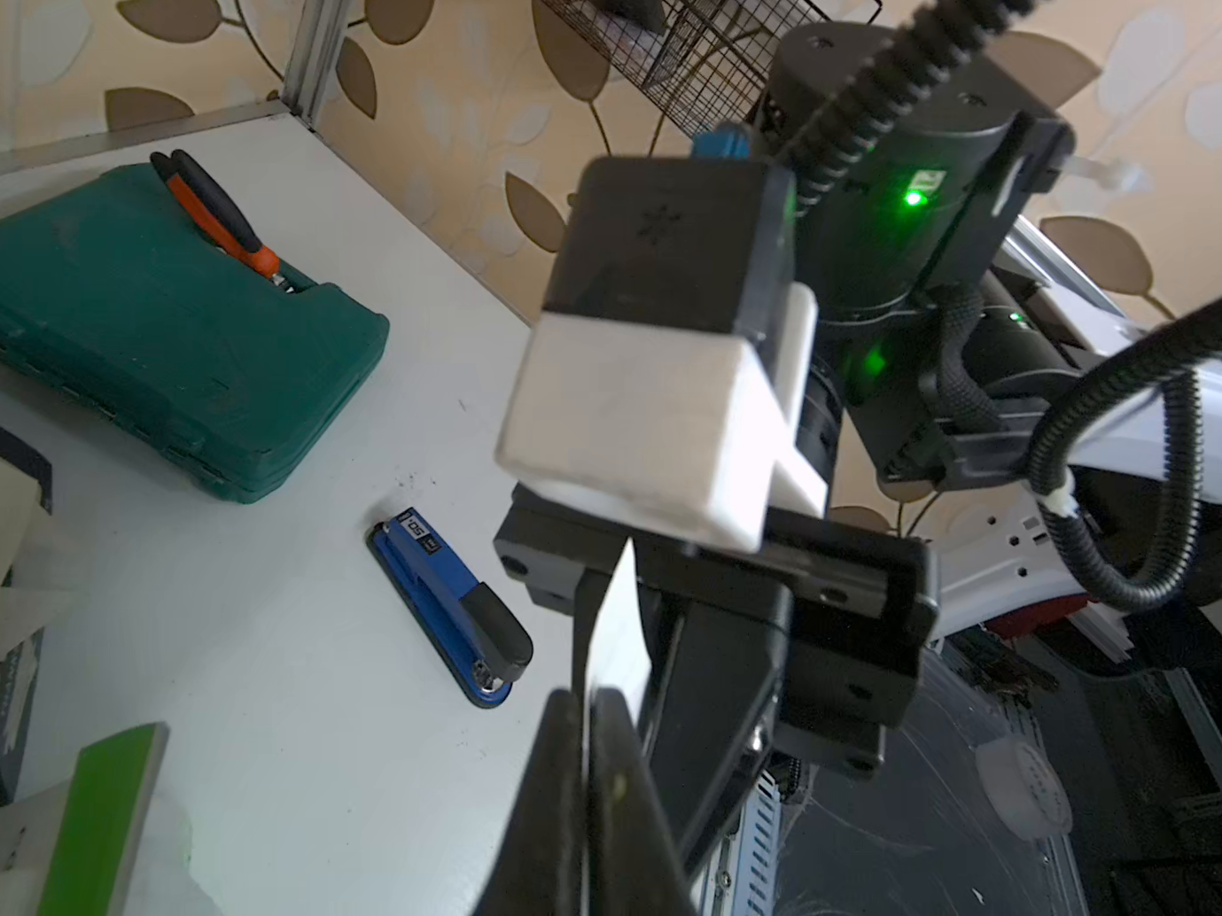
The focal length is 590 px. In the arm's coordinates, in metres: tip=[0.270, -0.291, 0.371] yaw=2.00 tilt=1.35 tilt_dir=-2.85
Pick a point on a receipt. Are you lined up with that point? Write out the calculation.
Receipt: pixel (614, 617)
Spot straight below the gripper: below the image
Offset right in the image ≈ -0.002 m
Offset up in the image ≈ 0.011 m
Image right, in the arm's axes = (cos(yaw), sin(yaw)) = (cos(2.00), sin(2.00)) = (-0.416, 0.909)
Image up, in the arm's axes = (-sin(yaw), cos(yaw)) = (-0.909, -0.416)
Move = offset right × image right + offset up × image up = -0.002 × (-0.416, 0.909) + 0.011 × (-0.909, -0.416) = (-0.009, -0.006) m
Target = tip + move = (0.270, -0.291) + (-0.009, -0.006) = (0.261, -0.297) m
Length of the move = √((-0.009)² + (-0.006)²) = 0.011 m
Lined up (within 0.02 m)? 0.011 < 0.02, so yes
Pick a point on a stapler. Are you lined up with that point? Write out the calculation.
Stapler: pixel (451, 626)
Spot straight below the gripper: below the image
Offset right in the image ≈ 0.081 m
Offset up in the image ≈ 0.183 m
Image right, in the arm's axes = (cos(yaw), sin(yaw)) = (cos(2.00), sin(2.00)) = (-0.416, 0.909)
Image up, in the arm's axes = (-sin(yaw), cos(yaw)) = (-0.909, -0.416)
Move = offset right × image right + offset up × image up = 0.081 × (-0.416, 0.909) + 0.183 × (-0.909, -0.416) = (-0.200, -0.002) m
Target = tip + move = (0.270, -0.291) + (-0.200, -0.002) = (0.070, -0.293) m
Length of the move = √((-0.200)² + (-0.002)²) = 0.200 m
Lined up (within 0.02 m)? 0.200 ≥ 0.02, so no
